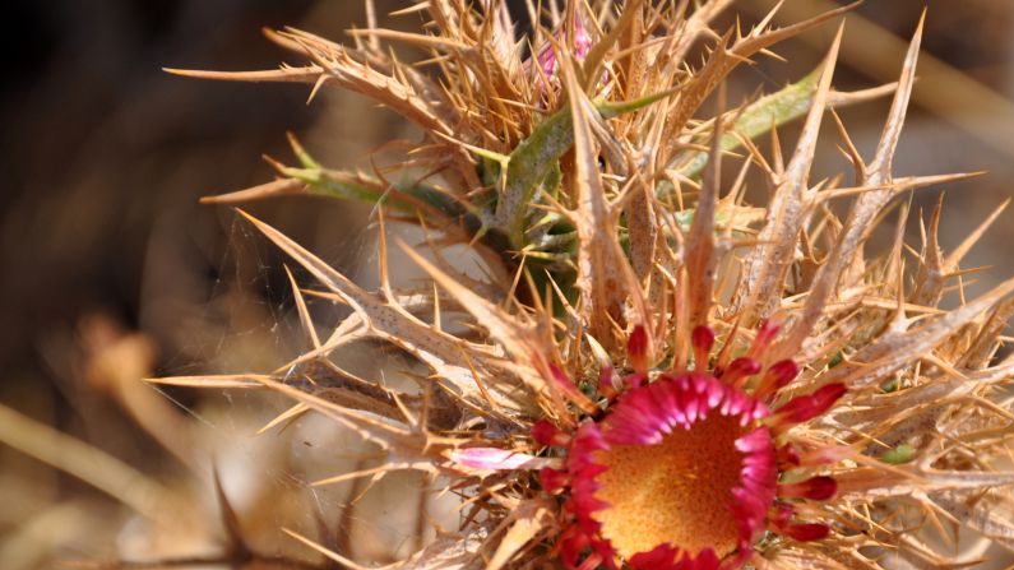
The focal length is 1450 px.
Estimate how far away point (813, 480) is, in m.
0.102
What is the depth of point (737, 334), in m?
0.104
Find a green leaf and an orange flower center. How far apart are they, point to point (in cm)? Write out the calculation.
Green leaf: pixel (543, 163), depth ≈ 10.3 cm
Orange flower center: pixel (672, 490), depth ≈ 10.4 cm
Difference in the image plane ≈ 2.5 cm
Depth difference = 10.4 - 10.3 = 0.1 cm
Total distance = √(difference in the image plane² + depth difference²) = √(2.5² + 0.1²) = 2.5 cm
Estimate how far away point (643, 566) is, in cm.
10.0
